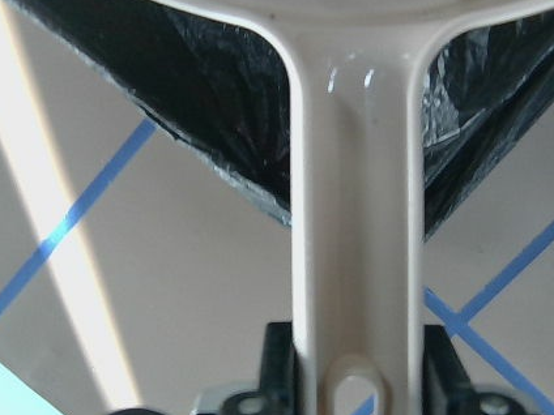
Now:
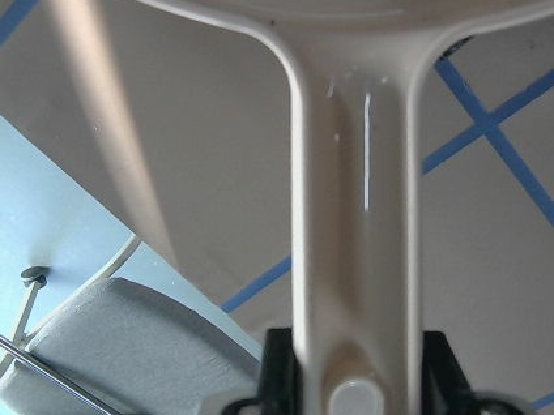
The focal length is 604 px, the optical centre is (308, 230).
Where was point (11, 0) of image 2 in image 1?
[19, 268]
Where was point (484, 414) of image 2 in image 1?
on the gripper
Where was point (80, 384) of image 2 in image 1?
out of view
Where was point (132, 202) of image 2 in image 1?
out of view
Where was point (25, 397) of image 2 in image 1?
out of view
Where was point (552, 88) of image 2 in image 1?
[508, 284]
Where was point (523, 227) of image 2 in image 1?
out of view
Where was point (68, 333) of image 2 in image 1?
out of view
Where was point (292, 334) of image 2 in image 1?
on the gripper
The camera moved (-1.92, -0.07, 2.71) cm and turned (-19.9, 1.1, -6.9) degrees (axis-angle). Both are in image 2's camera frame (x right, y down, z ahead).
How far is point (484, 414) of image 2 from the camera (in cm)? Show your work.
Same point in image 1: it moves with the camera, so can't triangulate
Estimated depth ≈ 10.5 cm
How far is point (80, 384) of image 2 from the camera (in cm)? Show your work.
Same point in image 1: out of view, so can't triangulate
Estimated depth ≈ 97.3 cm
